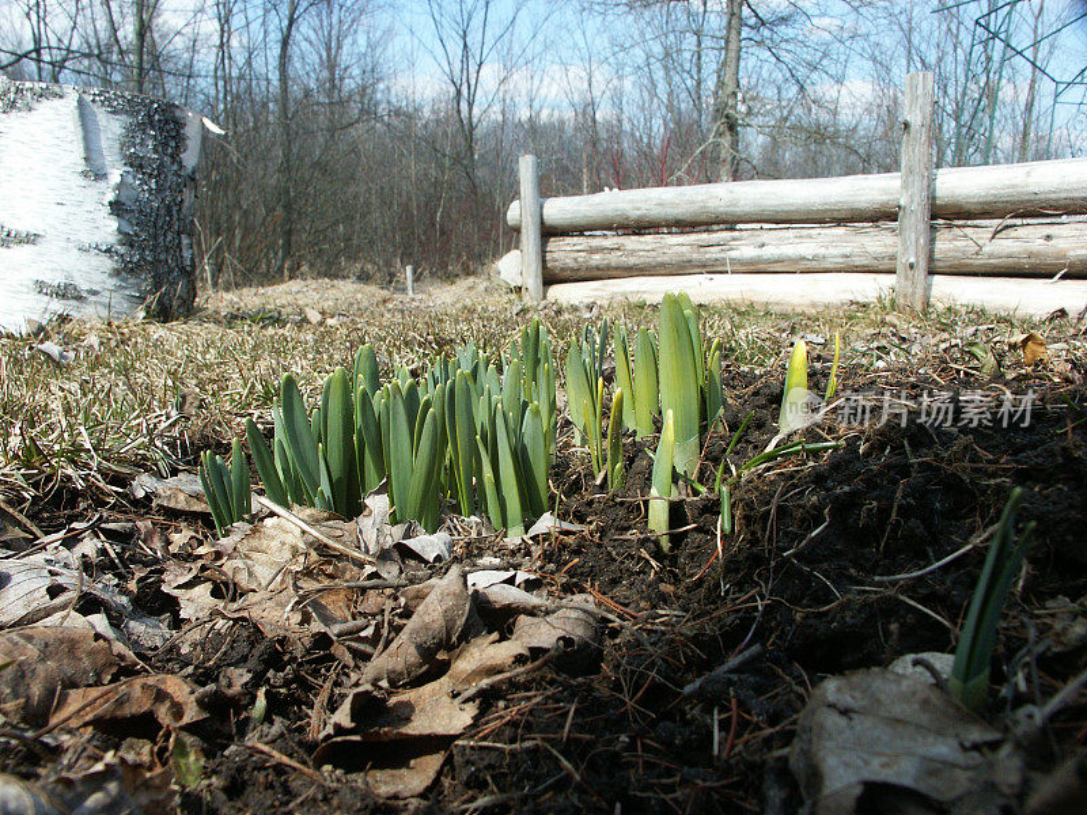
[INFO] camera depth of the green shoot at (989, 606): 310 mm
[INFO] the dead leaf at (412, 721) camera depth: 392 mm
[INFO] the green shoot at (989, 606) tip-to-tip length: 76 mm
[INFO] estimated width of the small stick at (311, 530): 5 mm
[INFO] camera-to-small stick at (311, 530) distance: 505 mm
